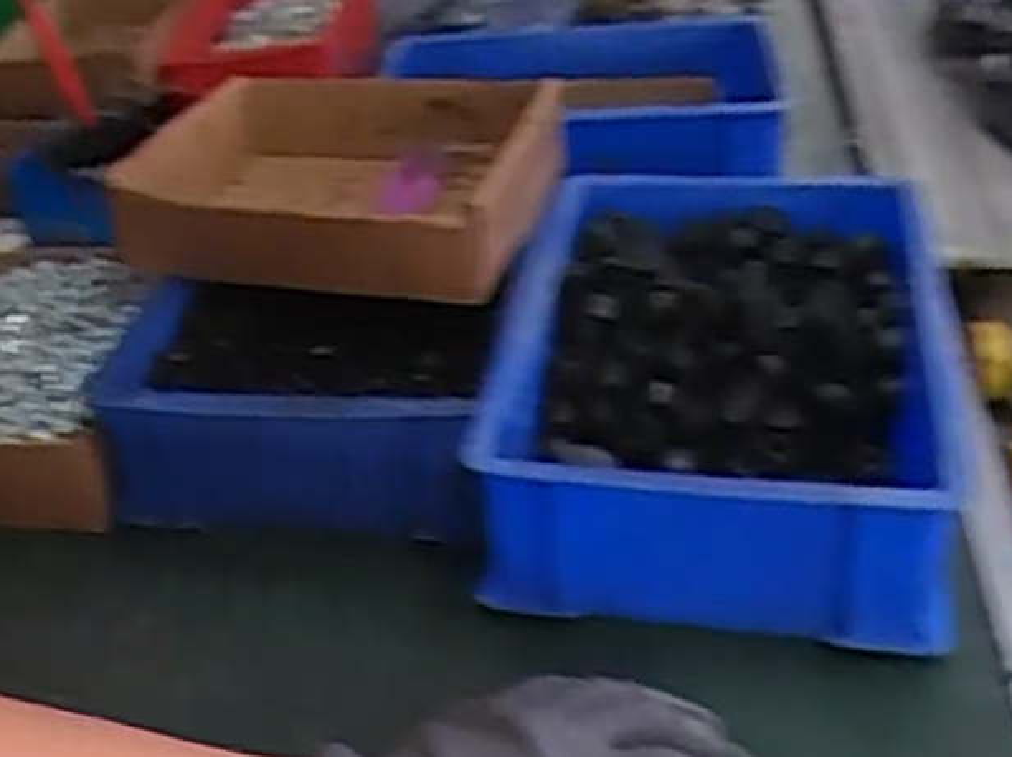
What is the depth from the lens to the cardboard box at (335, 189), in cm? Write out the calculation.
Edges: (105, 177), (558, 180)
True size across the view ≈ 25.9 cm
Apparent size = sqrt((558 - 105)^2 + (180 - 177)^2) = 453 px
Focal length ≈ 1300 px
Depth = focal length * true size / apparent size = 1300 * 25.9 / 453 = 74.3 cm
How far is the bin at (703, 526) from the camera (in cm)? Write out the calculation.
Edges: (462, 440), (957, 440)
True size across the view ≈ 24.7 cm
Apparent size = 957 - 462 = 495 px
Depth = focal length * true size / apparent size = 1300 * 24.7 / 495 = 64.9 cm
